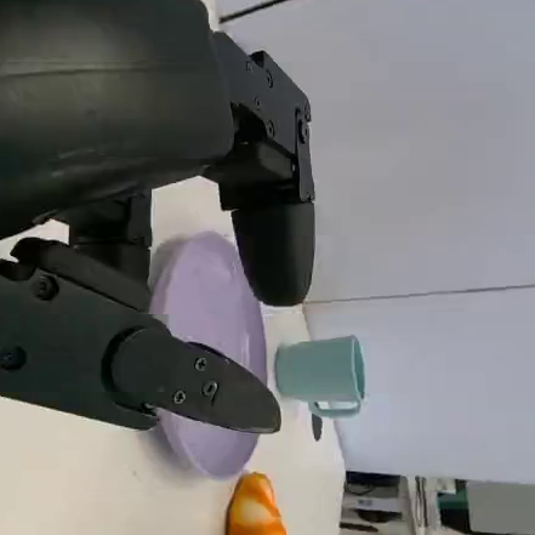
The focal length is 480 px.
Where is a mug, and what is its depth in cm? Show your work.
Pixel: (322, 369)
Opposite edges: (277, 386), (365, 374)
Size in the image = √((365 − 277)² + (386 − 374)²) = 89 px
Physical size ≈ 11.5 cm
Distance from the camera = focal length × physical size / size in the image = 480 × 11.5 / 89 = 62.0 cm
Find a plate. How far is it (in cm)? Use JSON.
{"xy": [212, 288], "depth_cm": 45.5}
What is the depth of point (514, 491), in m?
1.326
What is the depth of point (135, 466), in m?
0.323
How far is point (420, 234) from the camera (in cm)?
62.3
